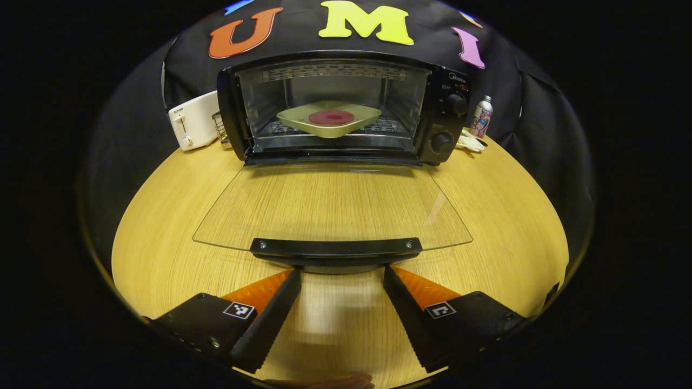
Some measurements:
how far away is point (270, 221) from the camera in this shot
(a) 4.1 cm (b) 8.5 cm (c) 37.5 cm (d) 17.9 cm
(d) 17.9 cm

How much deeper does the black electric oven @ (445, 122) sit in the image than point (324, 250)?
(a) 33.6 cm (b) 18.7 cm (c) 5.8 cm (d) 10.4 cm
(c) 5.8 cm

whether point (483, 178) is farther from the viewer than point (327, 319)
(a) No (b) Yes
(b) Yes

